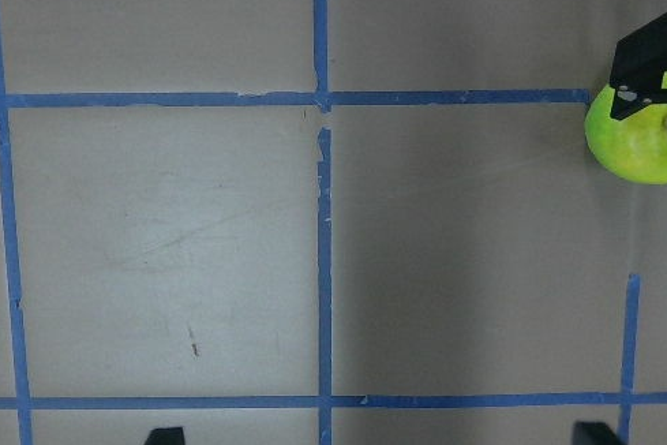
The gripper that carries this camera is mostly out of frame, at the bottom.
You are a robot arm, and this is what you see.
How should the jaws travel relative to themselves to get to the apple? (in inches) 7.8 inches right, 2.8 inches up, 10.1 inches forward
